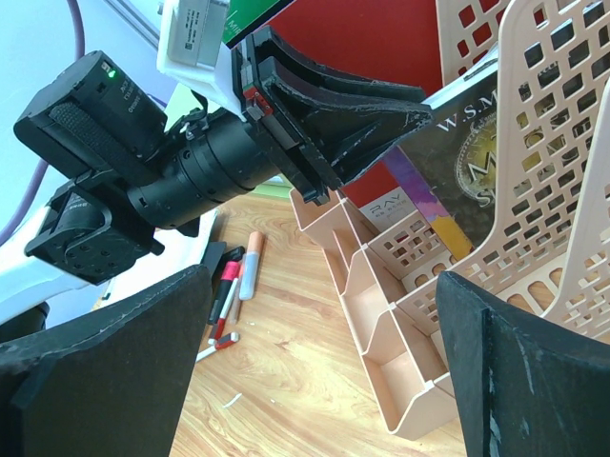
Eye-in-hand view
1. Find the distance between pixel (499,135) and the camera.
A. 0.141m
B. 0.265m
B. 0.265m
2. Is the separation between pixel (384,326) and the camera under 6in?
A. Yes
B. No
B. No
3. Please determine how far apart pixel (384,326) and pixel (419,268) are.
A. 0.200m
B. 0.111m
B. 0.111m
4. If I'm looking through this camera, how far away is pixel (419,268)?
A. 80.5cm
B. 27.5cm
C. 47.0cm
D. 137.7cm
C. 47.0cm
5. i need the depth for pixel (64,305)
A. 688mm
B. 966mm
B. 966mm
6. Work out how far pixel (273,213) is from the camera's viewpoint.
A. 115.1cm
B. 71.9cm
B. 71.9cm
